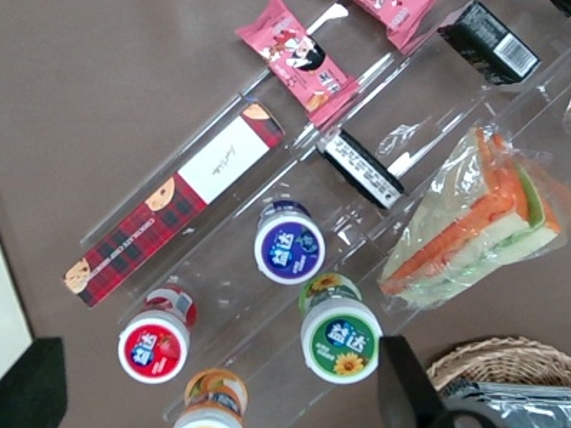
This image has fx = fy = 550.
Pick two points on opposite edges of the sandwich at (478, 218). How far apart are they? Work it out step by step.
Actual span: about 13.6 cm
Edge pixels: (400, 297), (527, 170)
Span in pixels = sqrt((527 - 400)^2 + (297 - 170)^2) = 180 px
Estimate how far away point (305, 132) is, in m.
0.575
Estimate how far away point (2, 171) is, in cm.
60.0
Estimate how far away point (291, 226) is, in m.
0.427
